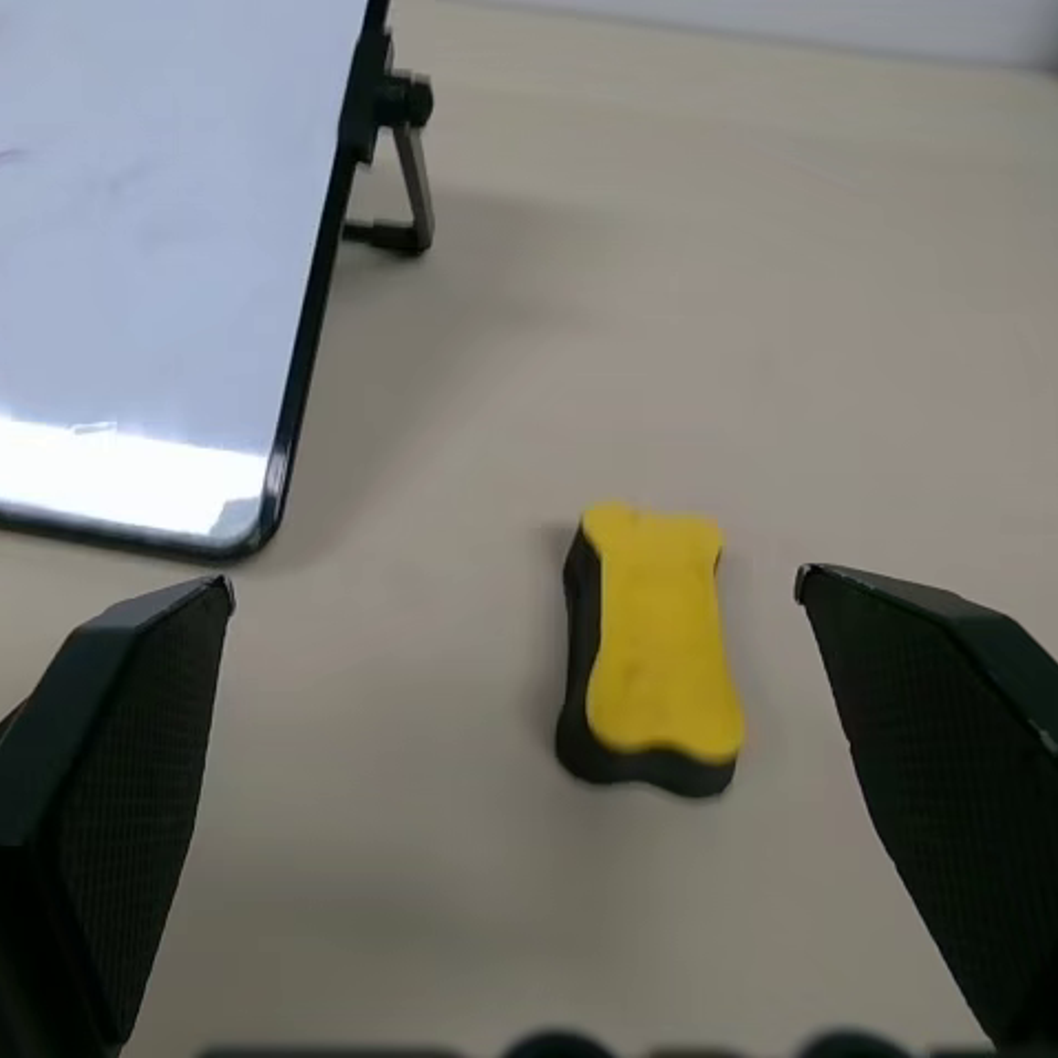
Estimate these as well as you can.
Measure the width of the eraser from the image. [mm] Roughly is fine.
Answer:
Around 35 millimetres, I'd say.
